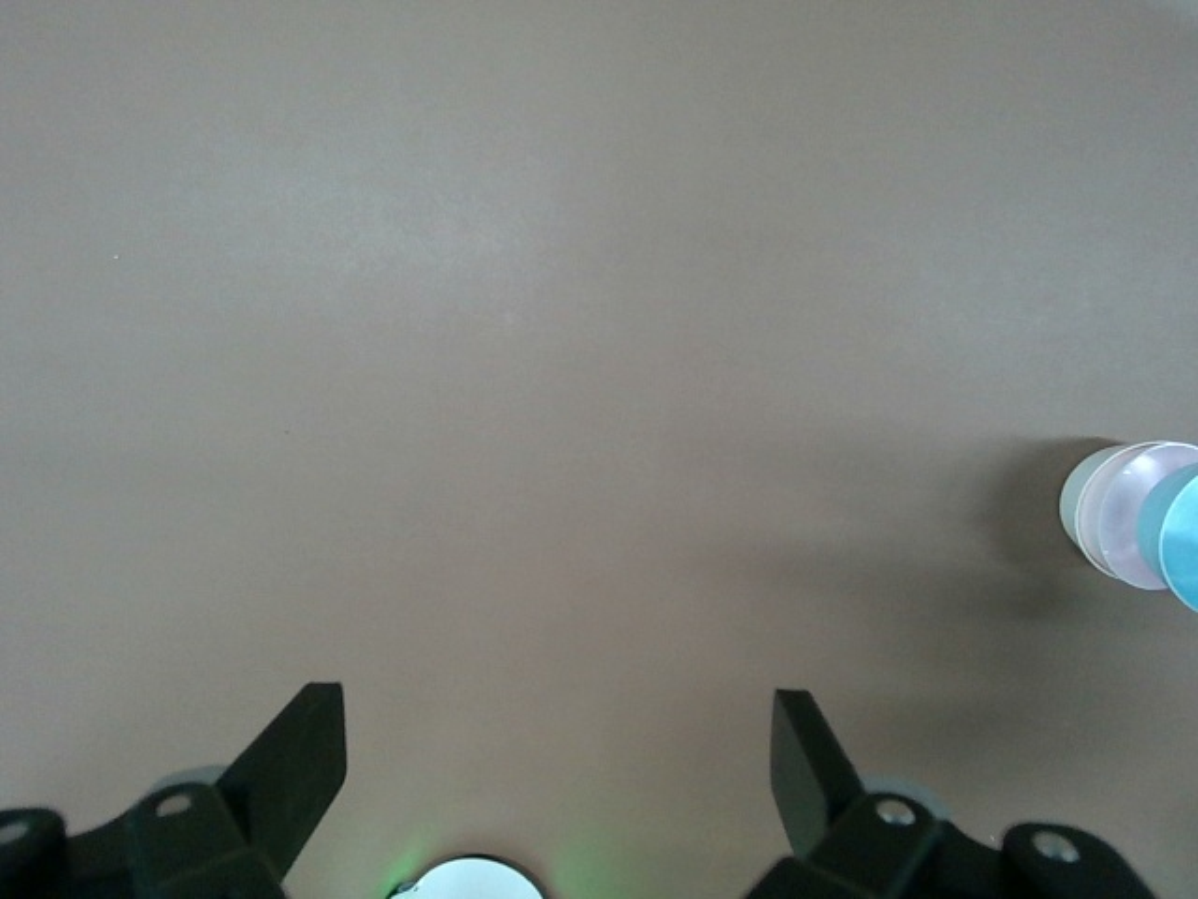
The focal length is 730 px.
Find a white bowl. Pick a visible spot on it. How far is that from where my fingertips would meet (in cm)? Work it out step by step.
Where the fingertips would meet: pixel (559, 731), depth ~ 16.4 cm
White bowl: pixel (1090, 502), depth ~ 57.9 cm
Ahead = object depth - fingertip depth = 57.9 - 16.4 = 41.5 cm
Right of the fingertips ~ 40.1 cm
Down from the fingertips ~ -2.6 cm
Total distance = sqrt(ahead**2 + right**2 + down**2) = sqrt(41.5**2 + 40.1**2 + (-2.6)**2) = 57.8 cm
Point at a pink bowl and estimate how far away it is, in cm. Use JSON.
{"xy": [1139, 521], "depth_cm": 53.1}
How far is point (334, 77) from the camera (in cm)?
60.0
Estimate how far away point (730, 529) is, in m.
0.64
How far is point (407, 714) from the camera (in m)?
0.68
